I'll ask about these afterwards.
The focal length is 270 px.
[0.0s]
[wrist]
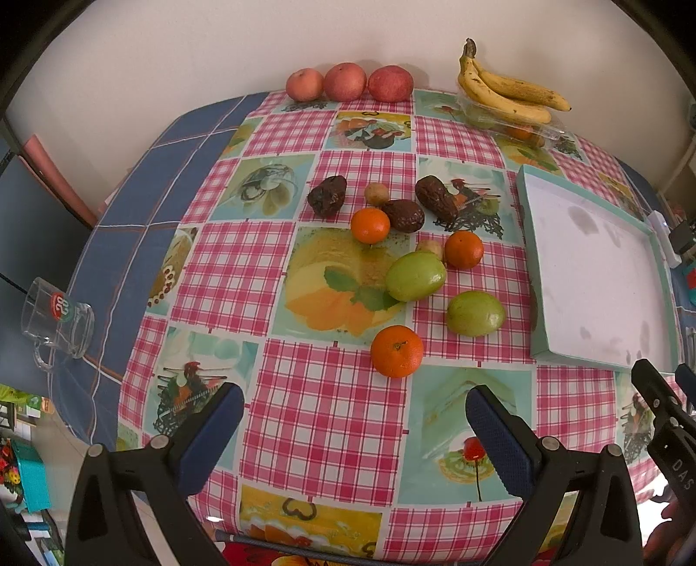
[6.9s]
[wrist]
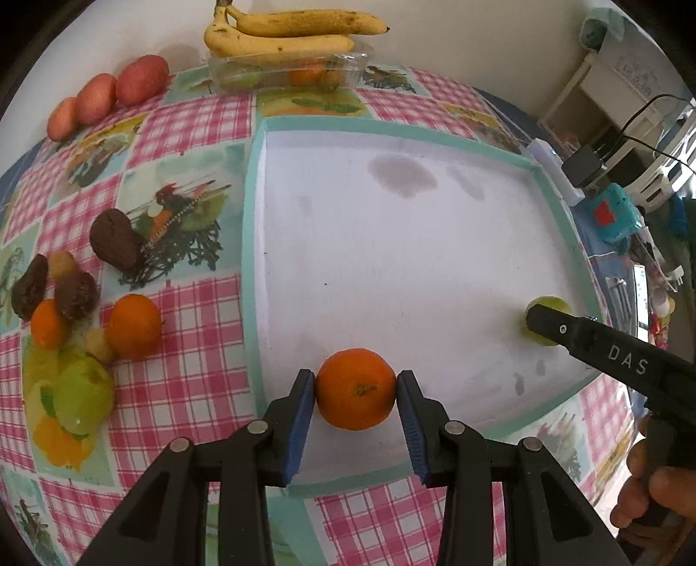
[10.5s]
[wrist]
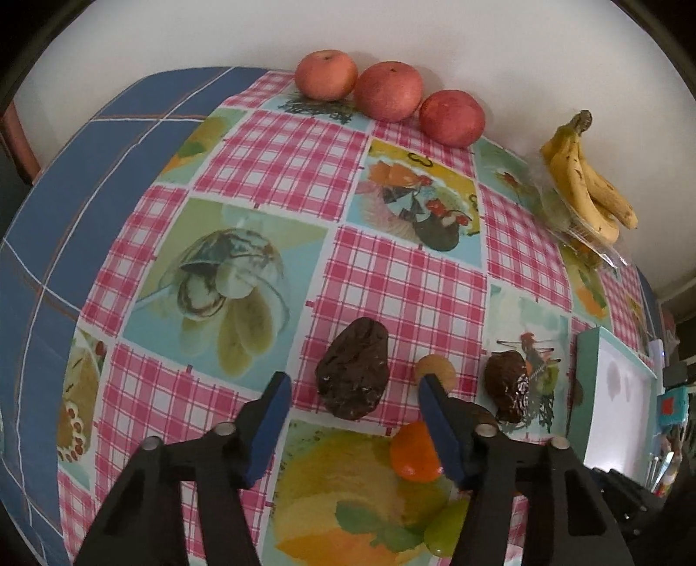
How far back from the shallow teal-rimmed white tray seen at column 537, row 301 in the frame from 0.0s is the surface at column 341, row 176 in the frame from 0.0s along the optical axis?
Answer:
About 2.8 inches.
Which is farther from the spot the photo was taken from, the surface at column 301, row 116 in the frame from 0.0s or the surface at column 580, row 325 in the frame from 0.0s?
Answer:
The surface at column 301, row 116 in the frame from 0.0s.
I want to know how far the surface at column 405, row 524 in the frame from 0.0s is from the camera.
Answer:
About 6.0 inches.
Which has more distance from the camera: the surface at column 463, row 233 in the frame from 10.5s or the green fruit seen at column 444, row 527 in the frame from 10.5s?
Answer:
The surface at column 463, row 233 in the frame from 10.5s.
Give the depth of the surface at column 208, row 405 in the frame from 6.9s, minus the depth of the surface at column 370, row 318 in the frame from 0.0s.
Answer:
-4.0 inches.
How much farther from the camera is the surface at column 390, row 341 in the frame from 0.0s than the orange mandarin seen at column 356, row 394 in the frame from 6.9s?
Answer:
3.1 inches.
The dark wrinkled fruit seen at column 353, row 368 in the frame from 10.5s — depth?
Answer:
About 5.0 inches.
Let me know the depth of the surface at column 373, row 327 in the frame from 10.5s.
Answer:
About 5.7 inches.
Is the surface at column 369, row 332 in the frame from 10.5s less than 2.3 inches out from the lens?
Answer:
No.
